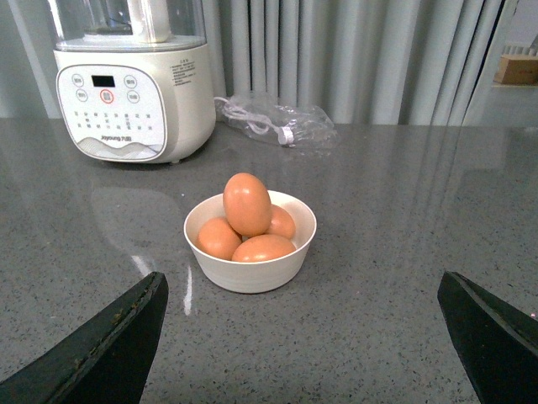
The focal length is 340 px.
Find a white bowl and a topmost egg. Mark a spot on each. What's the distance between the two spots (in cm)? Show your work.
White bowl: pixel (267, 275), depth: about 27.2 cm
Topmost egg: pixel (245, 198), depth: about 28.9 cm
Difference across the image: about 6.6 cm
Depth difference = 28.9 - 27.2 = 1.7 cm
Total distance = sqrt(difference across the image^2 + depth difference^2) = sqrt(6.6^2 + 1.7^2) = 6.8 cm
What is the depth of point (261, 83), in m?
0.69
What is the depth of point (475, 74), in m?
0.65
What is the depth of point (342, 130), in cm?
69.4
